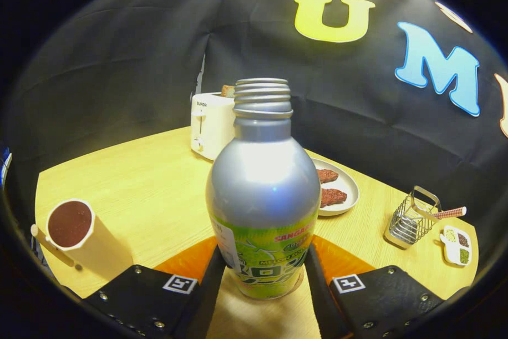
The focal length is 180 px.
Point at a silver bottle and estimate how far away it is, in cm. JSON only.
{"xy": [264, 181], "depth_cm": 7.6}
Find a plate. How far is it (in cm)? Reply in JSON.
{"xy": [345, 185], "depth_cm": 37.1}
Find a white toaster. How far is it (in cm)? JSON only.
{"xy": [212, 107], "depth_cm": 36.9}
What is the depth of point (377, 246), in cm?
23.3
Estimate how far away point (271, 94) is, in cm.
7.6
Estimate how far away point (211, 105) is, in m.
0.37
